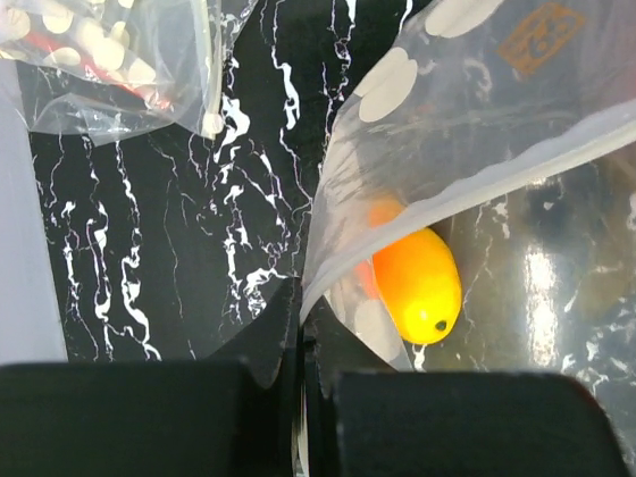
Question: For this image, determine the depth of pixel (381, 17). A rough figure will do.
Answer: 13 inches

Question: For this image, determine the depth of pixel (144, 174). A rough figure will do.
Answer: 16 inches

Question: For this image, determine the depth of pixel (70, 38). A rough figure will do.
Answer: 15 inches

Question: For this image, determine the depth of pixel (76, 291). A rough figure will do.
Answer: 18 inches

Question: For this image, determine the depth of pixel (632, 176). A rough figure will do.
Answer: 12 inches

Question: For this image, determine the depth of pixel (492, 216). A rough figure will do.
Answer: 13 inches

